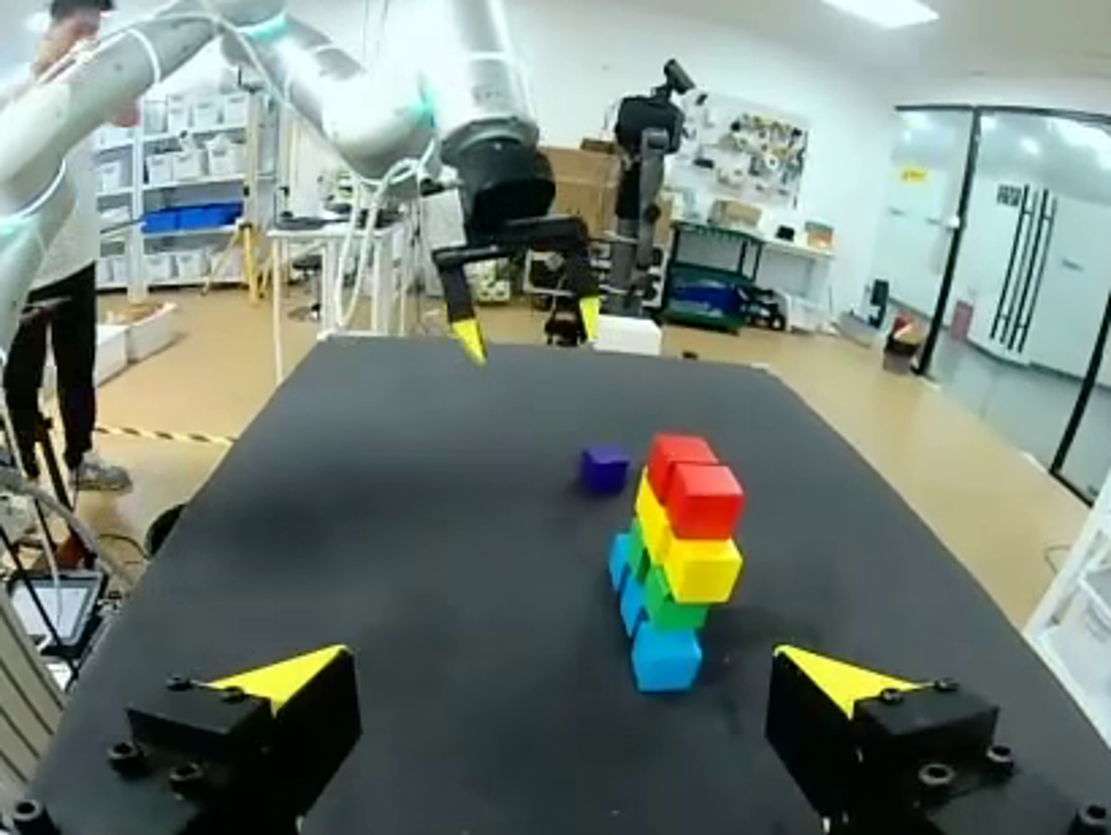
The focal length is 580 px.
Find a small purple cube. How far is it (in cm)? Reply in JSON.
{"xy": [605, 467], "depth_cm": 48.1}
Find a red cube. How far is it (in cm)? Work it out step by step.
Position in the image: (708, 500)
Edges: (704, 464), (704, 540)
Size in pixels = 540 - 464 = 76 px
Physical size ~ 3.9 cm
Distance = focal length * physical size / size in pixels = 580 * 3.9 / 76 = 29.8 cm
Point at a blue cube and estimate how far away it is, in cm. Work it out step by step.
Position in the image: (665, 652)
Edges: (632, 657), (700, 657)
Size in pixels = 700 - 632 = 68 px
Physical size ~ 3.7 cm
Distance = focal length * physical size / size in pixels = 580 * 3.7 / 68 = 31.6 cm
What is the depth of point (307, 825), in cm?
19.9
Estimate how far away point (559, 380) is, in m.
0.708
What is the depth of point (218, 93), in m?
2.998
